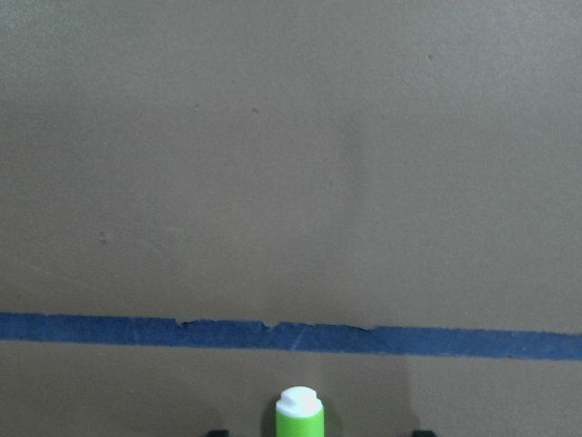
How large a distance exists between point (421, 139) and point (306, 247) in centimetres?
5.7

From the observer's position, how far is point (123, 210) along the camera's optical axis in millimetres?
152

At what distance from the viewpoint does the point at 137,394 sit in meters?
0.15

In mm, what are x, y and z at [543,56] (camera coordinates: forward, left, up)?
(157, -94, 61)

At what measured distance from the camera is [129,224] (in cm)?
15.2

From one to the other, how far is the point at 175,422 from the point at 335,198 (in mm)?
97

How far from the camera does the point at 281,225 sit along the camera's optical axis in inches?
6.01

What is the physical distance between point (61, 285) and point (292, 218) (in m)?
0.09

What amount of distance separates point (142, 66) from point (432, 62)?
10.7cm

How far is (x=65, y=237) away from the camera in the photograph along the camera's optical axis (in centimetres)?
15.2

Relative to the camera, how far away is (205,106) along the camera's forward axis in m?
0.15

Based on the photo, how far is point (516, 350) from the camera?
0.15 meters

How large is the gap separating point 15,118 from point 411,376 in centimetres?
17.1

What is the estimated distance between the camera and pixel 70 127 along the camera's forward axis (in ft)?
0.51

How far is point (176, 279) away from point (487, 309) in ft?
0.37

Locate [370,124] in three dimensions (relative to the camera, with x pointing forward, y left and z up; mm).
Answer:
(155, -29, 35)

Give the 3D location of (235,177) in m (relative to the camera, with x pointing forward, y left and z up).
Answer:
(0.153, 0.020, 0.016)

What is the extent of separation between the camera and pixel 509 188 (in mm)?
154
